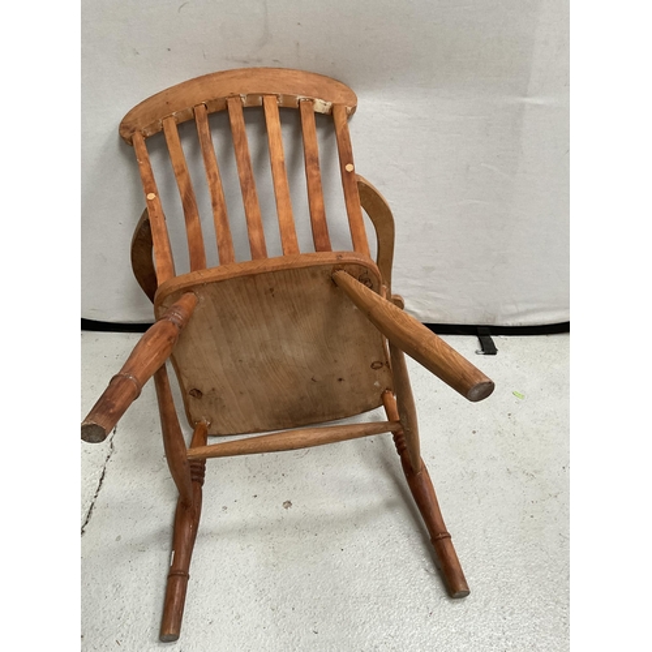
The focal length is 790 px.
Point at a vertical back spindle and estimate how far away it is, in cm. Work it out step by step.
Pixel: (247, 179)
Edges: (232, 98), (260, 257)
Size in pixels = √((260 - 232)² + (257 - 98)²) = 161 px
Actual size ≈ 29.6 cm
Distance from the camera = focal length · actual size / size in pixels = 790 · 29.6 / 161 = 145.2 cm
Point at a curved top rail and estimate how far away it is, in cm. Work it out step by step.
Pixel: (243, 89)
Edges: (120, 123), (347, 86)
Size in pixels = √((347 - 120)² + (123 - 86)²) = 230 px
Actual size ≈ 42.2 cm
Distance from the camera = focal length · actual size / size in pixels = 790 · 42.2 / 230 = 144.9 cm
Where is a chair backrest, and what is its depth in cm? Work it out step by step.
Pixel: (235, 102)
Edges: (141, 175), (350, 144)
Size in pixels = √((350 - 141)² + (175 - 144)²) = 211 px
Actual size ≈ 38.8 cm
Distance from the camera = focal length · actual size / size in pixels = 790 · 38.8 / 211 = 145.3 cm
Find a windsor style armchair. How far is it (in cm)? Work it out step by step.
Pixel: (273, 311)
Edges: (226, 72), (453, 596)
Size in pixels = √((453 - 226)² + (596 - 72)²) = 571 px
Actual size ≈ 103.9 cm
Distance from the camera = focal length · actual size / size in pixels = 790 · 103.9 / 571 = 143.7 cm
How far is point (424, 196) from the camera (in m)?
1.684
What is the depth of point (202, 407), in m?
1.541
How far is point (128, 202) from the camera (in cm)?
166.9
